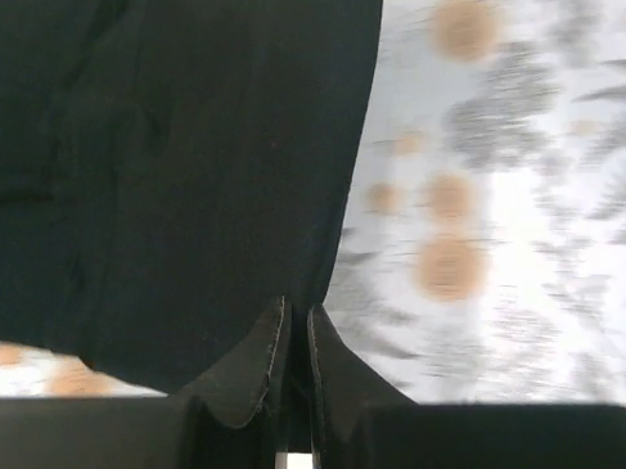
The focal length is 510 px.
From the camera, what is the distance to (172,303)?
276 mm

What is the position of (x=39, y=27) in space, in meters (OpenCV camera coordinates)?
(-0.171, -0.129, 0.312)

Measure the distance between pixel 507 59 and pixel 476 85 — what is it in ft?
0.081

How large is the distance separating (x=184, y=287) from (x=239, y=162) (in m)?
0.077

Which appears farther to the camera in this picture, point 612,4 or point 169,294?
point 612,4

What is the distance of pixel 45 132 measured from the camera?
1.009 feet

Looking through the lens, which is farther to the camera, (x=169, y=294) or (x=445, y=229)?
(x=445, y=229)

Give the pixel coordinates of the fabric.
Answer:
(157,145)

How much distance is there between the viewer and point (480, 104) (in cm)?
31.1

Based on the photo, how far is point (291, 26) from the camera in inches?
11.27

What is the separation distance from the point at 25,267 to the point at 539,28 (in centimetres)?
34.7

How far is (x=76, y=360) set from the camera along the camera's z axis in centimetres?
30.3

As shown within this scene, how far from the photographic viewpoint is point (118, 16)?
0.316 metres

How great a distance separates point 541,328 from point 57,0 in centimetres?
35.8

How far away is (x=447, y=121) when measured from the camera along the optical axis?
1.018 ft

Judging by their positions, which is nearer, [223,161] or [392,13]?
[223,161]

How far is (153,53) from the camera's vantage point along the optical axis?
30.6cm

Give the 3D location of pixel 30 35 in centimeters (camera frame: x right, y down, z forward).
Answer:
(-17.6, -12.4, 31.2)
